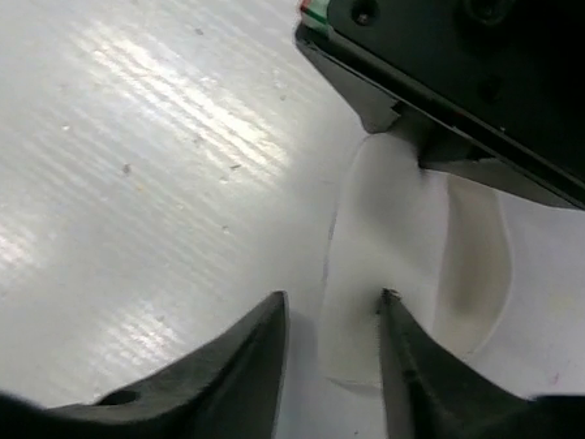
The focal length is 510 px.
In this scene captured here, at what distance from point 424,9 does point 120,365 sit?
5.60 inches

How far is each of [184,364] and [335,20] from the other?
6.3 cm

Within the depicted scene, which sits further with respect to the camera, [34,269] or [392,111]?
[34,269]

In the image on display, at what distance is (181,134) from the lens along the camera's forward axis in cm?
17.1

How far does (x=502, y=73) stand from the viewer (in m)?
0.068

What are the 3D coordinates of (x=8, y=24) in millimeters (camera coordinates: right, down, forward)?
(-89, -61, 173)

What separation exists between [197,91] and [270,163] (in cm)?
3.3

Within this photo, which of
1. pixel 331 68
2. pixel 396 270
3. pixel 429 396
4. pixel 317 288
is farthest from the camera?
pixel 317 288

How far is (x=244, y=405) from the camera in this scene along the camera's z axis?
0.097 m

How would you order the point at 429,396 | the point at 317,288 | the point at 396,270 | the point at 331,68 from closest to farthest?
the point at 429,396, the point at 331,68, the point at 396,270, the point at 317,288

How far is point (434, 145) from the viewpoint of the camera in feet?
0.438

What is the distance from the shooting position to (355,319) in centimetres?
15.2

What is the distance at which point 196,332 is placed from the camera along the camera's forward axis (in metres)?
0.167

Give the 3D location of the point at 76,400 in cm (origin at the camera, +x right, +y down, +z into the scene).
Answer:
(-6.7, 5.7, 16.5)

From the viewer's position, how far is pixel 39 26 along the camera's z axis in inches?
6.82

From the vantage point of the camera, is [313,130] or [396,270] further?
[313,130]

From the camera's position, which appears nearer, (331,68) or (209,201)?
(331,68)

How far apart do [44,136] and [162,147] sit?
0.036m

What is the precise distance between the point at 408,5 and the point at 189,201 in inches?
4.52

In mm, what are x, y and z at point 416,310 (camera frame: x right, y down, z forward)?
(38, 28, 152)

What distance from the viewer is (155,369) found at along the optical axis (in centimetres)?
16.6

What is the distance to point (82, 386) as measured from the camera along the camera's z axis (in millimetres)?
165

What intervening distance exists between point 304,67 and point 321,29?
0.097m
